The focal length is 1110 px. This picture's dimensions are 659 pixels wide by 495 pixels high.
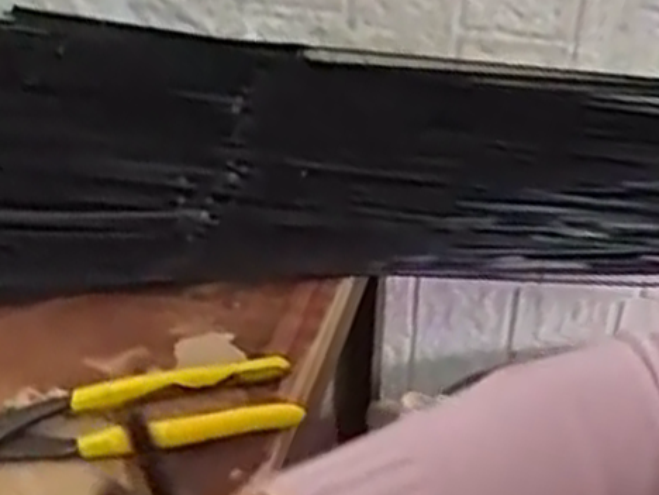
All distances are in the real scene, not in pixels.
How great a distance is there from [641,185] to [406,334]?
23.5cm

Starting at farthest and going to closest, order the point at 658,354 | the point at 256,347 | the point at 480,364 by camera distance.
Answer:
1. the point at 480,364
2. the point at 256,347
3. the point at 658,354

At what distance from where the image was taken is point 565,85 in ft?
2.38

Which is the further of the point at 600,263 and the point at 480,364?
the point at 480,364

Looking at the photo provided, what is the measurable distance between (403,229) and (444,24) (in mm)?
137

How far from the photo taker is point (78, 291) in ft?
2.08

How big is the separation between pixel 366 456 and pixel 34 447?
24.0cm

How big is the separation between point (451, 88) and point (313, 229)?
0.14 metres

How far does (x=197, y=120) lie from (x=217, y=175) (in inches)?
1.75

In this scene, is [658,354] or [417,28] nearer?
[658,354]

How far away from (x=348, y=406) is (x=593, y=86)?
27.6 centimetres

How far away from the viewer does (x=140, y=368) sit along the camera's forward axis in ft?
1.94

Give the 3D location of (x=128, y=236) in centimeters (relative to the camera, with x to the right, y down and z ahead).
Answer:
(-11.7, -0.7, 65.2)

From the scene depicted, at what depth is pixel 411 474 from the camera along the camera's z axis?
1.133 feet

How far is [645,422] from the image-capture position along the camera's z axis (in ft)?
1.26

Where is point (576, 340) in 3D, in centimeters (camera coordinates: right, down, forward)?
(19.1, 7.2, 84.5)

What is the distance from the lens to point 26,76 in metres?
0.74

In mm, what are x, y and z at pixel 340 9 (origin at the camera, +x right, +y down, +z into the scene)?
(7, -157, 731)

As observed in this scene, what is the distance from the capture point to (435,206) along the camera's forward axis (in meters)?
0.70

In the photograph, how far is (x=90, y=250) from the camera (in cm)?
64.6

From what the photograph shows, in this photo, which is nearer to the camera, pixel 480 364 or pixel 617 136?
pixel 617 136

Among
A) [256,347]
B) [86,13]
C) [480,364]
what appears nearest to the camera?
[256,347]

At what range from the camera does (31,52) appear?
745mm
